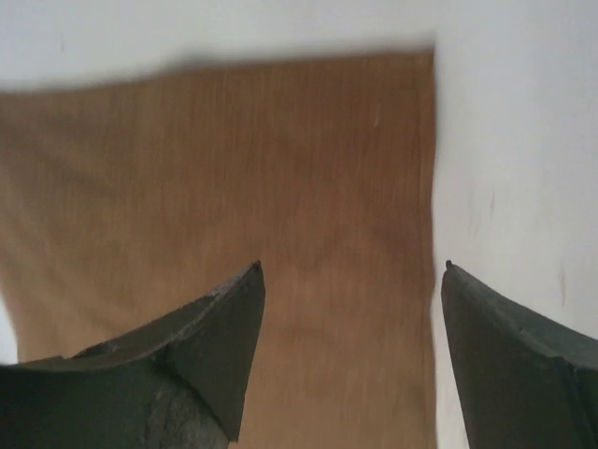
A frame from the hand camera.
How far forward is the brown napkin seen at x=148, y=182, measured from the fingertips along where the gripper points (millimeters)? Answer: 155 mm
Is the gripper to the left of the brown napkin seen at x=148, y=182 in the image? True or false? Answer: false
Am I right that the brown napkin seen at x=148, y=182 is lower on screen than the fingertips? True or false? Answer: false
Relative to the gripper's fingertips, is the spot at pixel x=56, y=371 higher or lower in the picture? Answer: lower
